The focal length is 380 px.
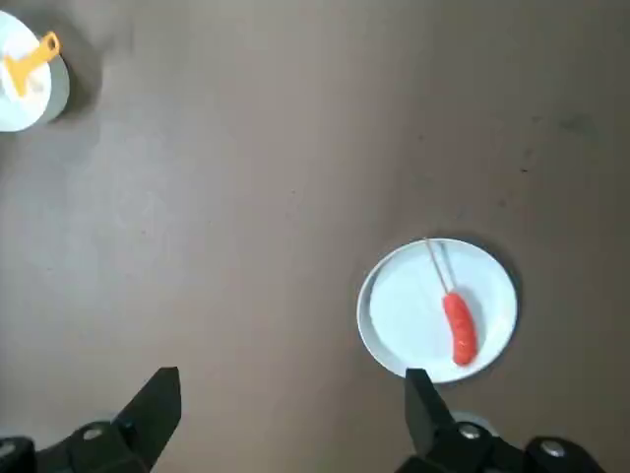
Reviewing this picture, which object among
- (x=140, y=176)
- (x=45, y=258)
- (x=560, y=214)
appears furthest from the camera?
(x=45, y=258)

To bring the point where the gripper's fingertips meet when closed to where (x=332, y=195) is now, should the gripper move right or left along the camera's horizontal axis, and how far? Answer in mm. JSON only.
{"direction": "right", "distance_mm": 27}

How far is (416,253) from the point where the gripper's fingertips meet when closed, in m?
0.317

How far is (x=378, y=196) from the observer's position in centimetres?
43.9

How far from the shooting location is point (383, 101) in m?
0.414

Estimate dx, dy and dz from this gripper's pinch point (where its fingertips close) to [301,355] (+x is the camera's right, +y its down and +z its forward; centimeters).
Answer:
(-1.0, 9.7, 33.9)

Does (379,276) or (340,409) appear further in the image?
(340,409)

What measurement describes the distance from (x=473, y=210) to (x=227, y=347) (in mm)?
351

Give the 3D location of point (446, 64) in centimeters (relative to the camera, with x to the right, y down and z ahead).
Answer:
(13.7, -18.3, 40.0)

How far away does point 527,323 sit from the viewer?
18.00 inches

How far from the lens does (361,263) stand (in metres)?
0.459

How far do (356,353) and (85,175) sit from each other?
404mm

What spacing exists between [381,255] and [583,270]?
0.761 ft

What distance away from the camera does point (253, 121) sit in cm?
43.2

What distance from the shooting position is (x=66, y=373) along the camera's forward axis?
53.5 cm

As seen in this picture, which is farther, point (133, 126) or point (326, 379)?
point (326, 379)

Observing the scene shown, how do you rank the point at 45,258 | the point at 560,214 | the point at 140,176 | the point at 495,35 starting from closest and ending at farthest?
the point at 495,35
the point at 560,214
the point at 140,176
the point at 45,258

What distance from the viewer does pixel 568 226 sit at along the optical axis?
1.399 ft

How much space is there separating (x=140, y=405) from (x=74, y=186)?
1.482 feet

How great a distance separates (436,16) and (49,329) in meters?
0.620

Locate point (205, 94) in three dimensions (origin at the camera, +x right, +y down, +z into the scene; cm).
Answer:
(-12.6, -16.3, 43.0)

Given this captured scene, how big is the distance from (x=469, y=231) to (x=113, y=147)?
1.414 feet

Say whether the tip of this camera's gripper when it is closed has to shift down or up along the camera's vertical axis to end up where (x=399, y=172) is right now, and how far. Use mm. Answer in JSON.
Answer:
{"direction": "up", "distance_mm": 128}

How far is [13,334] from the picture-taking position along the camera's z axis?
20.77 inches

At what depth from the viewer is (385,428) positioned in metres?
0.508

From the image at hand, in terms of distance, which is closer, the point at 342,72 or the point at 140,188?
the point at 342,72

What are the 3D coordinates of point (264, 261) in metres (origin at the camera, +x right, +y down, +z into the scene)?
(-0.064, 0.029, 0.470)
